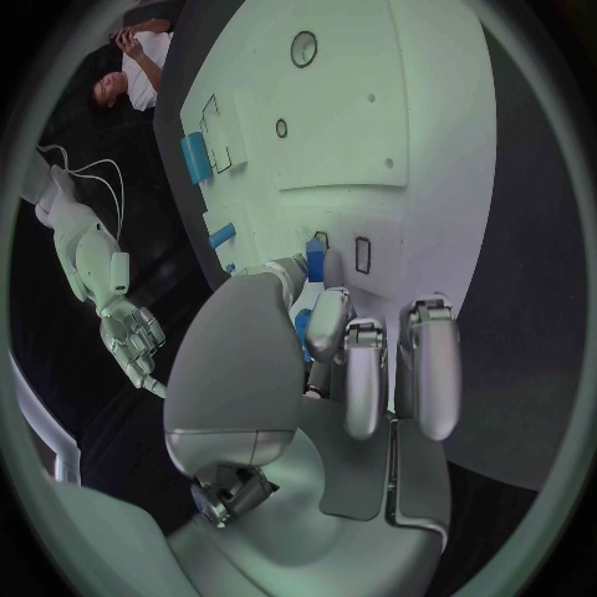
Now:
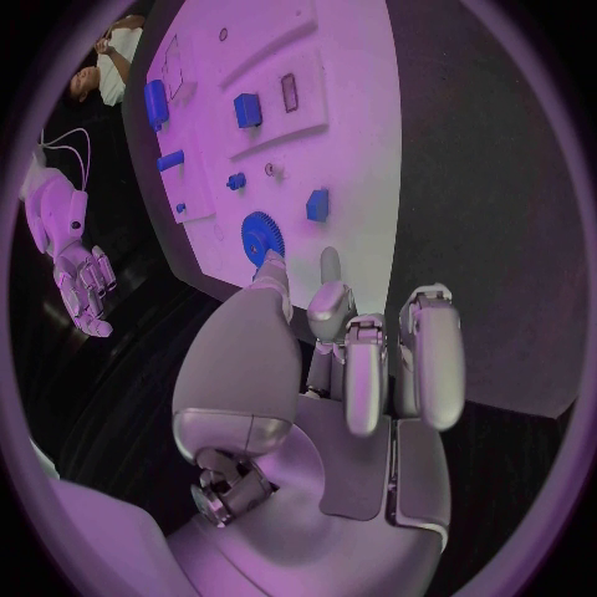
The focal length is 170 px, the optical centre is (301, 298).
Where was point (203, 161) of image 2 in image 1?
[256, 240]
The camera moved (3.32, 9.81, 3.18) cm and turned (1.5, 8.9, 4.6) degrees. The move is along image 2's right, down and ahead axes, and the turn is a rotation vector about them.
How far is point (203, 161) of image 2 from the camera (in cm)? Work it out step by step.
Same point in image 1: (256, 240)
Lens distortion: too large to triangulate
Depth by eye ~ 17.6 cm
